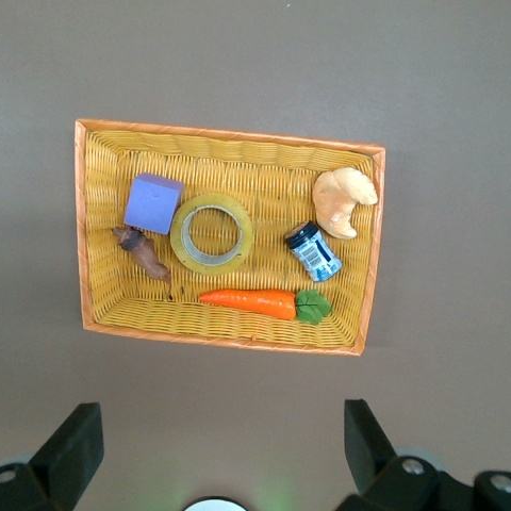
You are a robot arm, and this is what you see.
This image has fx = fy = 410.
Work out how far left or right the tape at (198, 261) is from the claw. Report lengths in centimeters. left: 5.9 centimeters
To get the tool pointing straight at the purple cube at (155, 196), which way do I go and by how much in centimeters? left: 10.8 centimeters; up: 9.5 centimeters
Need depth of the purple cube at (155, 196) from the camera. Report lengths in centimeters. 52.8 centimeters
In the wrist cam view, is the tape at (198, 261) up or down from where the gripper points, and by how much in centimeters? up: 0.6 centimeters
